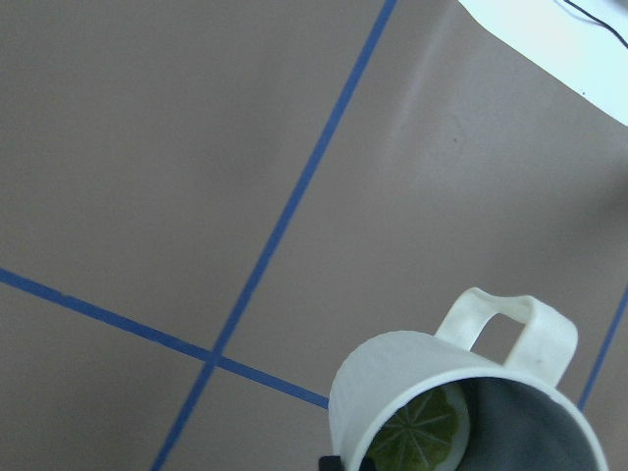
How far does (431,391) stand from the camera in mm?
223

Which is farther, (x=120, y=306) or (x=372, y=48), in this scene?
(x=372, y=48)

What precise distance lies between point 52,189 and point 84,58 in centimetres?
10.8

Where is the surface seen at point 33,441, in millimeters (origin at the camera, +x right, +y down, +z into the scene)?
(-225, 163, 364)

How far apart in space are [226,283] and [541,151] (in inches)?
13.81

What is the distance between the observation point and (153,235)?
383mm

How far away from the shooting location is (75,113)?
364 mm

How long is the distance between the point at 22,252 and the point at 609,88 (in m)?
0.60

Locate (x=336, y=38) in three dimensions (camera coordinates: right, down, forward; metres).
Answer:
(0.020, -0.183, 0.418)

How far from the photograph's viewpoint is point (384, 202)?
435 mm

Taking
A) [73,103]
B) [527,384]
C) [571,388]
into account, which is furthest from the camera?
[571,388]

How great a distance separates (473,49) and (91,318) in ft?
1.42

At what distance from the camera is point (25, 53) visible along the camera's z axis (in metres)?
0.35

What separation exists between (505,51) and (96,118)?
39.5 cm

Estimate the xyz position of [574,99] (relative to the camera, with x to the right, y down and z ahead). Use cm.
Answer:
(27.9, -14.9, 48.8)

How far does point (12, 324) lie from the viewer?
357 mm

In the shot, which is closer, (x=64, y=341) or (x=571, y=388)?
(x=64, y=341)

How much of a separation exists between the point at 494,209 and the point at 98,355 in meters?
0.39

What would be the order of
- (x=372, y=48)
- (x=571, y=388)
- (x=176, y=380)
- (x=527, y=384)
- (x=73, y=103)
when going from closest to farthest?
(x=527, y=384) < (x=73, y=103) < (x=176, y=380) < (x=372, y=48) < (x=571, y=388)

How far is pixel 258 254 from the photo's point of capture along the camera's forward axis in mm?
406

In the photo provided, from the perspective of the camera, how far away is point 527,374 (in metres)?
0.17

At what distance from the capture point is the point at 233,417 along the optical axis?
40.4cm
